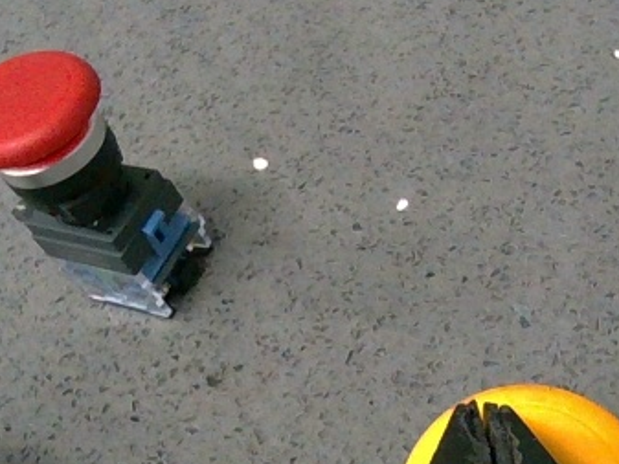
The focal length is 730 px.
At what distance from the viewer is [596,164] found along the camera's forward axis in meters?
0.23

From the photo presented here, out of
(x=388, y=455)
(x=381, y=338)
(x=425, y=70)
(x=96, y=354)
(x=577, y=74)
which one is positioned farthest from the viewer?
(x=425, y=70)

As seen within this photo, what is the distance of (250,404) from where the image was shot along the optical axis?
206 mm

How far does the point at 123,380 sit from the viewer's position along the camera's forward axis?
221 millimetres

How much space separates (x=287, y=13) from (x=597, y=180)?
15.5 cm

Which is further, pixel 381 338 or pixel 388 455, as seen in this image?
pixel 381 338

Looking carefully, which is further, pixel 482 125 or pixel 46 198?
pixel 482 125

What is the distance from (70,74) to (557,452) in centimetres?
14.7

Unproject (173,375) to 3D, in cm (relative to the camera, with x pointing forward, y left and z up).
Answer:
(21.8, 3.9, -4.2)

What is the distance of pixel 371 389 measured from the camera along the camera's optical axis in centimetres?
19.9

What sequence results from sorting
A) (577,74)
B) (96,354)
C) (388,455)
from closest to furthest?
(388,455), (96,354), (577,74)

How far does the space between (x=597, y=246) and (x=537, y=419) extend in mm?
119

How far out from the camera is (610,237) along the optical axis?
209 mm

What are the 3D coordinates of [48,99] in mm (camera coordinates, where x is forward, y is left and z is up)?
(184, 61, 31)

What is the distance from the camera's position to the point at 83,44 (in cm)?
33.5

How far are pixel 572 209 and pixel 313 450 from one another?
0.347 ft

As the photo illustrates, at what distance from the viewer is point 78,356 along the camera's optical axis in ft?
0.76

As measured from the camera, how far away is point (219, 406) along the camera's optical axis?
20.8cm

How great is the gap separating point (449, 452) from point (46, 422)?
166mm

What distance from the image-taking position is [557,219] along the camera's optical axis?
0.714 ft

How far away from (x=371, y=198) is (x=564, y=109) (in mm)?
74

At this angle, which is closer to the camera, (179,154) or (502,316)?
(502,316)

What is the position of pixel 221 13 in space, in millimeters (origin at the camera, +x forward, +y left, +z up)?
(326, 37, 94)
